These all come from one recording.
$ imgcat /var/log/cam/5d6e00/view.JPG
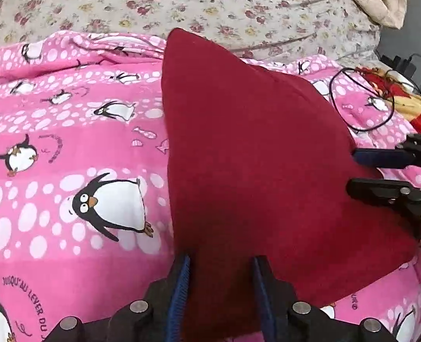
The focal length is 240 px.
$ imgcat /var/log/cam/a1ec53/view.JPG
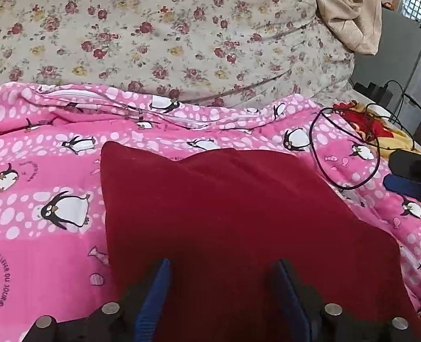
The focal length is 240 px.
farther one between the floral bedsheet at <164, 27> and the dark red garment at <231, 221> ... floral bedsheet
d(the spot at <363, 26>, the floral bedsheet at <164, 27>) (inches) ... 26.3
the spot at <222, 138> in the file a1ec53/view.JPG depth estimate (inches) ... 15.6
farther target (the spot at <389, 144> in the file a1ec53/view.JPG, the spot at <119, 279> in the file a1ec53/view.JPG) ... spot at <389, 144> in the file a1ec53/view.JPG
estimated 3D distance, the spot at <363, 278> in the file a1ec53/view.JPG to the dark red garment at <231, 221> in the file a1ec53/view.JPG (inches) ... 3.7
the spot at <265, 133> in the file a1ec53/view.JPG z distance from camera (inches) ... 16.8
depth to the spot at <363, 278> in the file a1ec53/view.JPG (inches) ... 4.6
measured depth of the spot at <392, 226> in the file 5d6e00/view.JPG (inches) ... 5.6
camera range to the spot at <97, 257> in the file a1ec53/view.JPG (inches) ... 5.6
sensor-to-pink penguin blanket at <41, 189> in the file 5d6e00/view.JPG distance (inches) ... 5.5
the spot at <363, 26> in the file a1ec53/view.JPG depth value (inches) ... 22.9
